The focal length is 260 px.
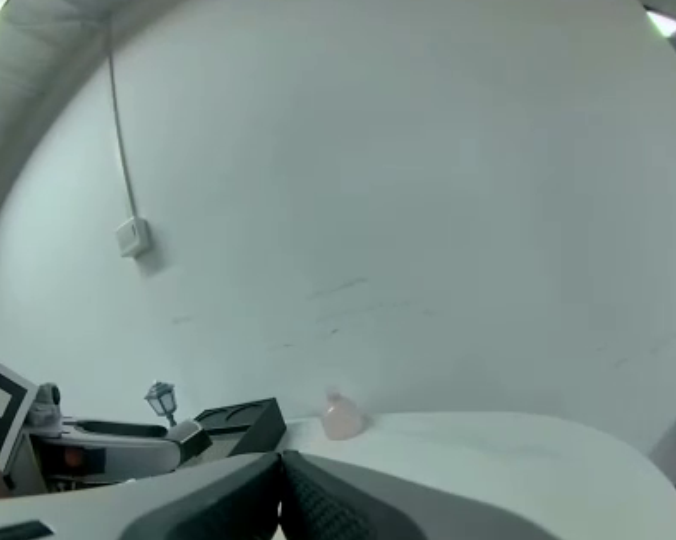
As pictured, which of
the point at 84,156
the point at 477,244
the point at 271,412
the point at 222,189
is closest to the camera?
the point at 271,412

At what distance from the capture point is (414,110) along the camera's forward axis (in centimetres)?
54.0

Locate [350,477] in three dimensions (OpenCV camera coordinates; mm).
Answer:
(7, 70, 71)

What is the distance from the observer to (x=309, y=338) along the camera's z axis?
54.1 centimetres

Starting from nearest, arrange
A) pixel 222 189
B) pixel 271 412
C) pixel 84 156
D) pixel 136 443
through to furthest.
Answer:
pixel 136 443 → pixel 271 412 → pixel 222 189 → pixel 84 156

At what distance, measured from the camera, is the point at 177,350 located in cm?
58.0

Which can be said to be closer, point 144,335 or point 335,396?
point 335,396

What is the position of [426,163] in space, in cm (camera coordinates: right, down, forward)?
(18.2, -22.0, 53.2)

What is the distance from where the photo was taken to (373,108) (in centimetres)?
54.9

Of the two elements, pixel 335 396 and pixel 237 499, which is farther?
pixel 335 396

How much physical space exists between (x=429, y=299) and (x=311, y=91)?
20.76 inches

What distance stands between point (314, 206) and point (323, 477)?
527 millimetres

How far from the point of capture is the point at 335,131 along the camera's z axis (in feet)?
1.82

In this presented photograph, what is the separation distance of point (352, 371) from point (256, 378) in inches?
9.05

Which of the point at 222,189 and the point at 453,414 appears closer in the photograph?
the point at 453,414

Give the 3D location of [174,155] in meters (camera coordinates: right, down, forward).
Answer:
(-0.420, -0.330, 0.605)

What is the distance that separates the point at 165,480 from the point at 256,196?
58.2cm

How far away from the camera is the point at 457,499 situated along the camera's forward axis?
0.06m

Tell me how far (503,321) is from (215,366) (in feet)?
2.19

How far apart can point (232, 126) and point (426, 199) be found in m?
0.48

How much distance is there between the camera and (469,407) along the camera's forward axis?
0.49 metres

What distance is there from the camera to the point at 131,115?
636mm

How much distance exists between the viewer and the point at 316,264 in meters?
0.55
